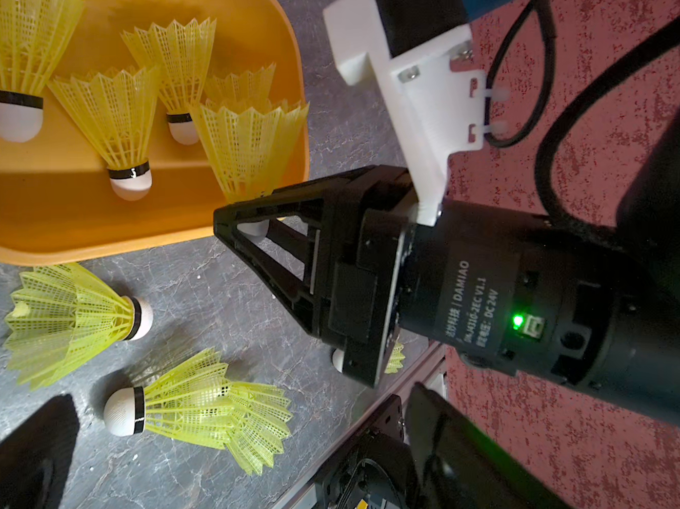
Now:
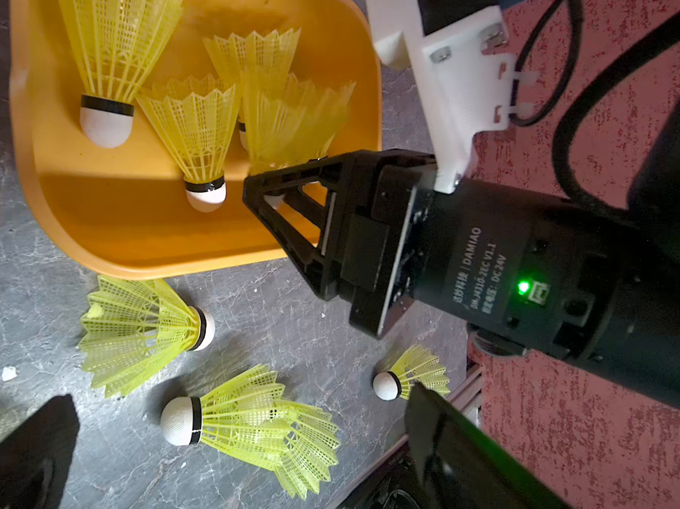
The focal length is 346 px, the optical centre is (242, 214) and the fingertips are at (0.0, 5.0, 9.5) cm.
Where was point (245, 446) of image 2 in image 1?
[191, 428]
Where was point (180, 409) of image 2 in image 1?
[122, 400]
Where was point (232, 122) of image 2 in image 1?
[149, 106]
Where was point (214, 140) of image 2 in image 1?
[130, 123]
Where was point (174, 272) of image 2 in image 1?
[94, 254]
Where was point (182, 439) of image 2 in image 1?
[126, 429]
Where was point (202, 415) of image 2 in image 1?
[145, 403]
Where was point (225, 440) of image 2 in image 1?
[170, 424]
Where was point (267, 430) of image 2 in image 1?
[211, 409]
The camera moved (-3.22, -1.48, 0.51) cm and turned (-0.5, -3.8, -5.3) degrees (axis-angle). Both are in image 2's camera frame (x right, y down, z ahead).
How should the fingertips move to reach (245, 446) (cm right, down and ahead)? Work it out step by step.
In image 1: (191, 428)
Lens distortion: small
Corrected for the turn = (191, 428) rotated by (0.5, 3.8, 5.3) degrees = (195, 417)
Shift in x = 195 − 245 = -50 px
Pixels from centre = 195 − 242 = -47 px
Depth = (focal length × move right − pixels from centre × move ahead) / shift = (346 × (-3.22) − (-47) × 0.51) / (-50) = (-1114.12 − (-23.97)) / (-50) = -1090.15 / (-50) = 21.8 cm
Right of the camera ≈ 0.2 cm
Down from the camera ≈ 13.8 cm
Offset = (right, down, depth) − fingertips = (0.2, 13.8, 21.8) − (0.0, 5.0, 9.5) = (0.2, 8.8, 12.3) cm
Would closing now pinch that exact spot? no
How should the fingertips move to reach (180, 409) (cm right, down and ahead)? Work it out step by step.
In image 1: (122, 400)
Lens distortion: small
Corrected for the turn = (122, 400) rotated by (0.5, 3.8, 5.3) degrees = (132, 382)
Shift in x = 132 − 180 = -48 px
Pixels from centre = 132 − 242 = -110 px
Depth = (focal length × move right − pixels from centre × move ahead) / shift = (346 × (-3.22) − (-110) × 0.51) / (-48) = (-1114.12 − (-56.1)) / (-48) = -1058.02 / (-48) = 22.0 cm
Right of the camera ≈ -3.9 cm
Down from the camera ≈ 11.7 cm
Offset = (right, down, depth) − fingertips = (-3.9, 11.7, 22.0) − (0.0, 5.0, 9.5) = (-3.9, 6.7, 12.5) cm
Would closing now pinch that exact spot? no
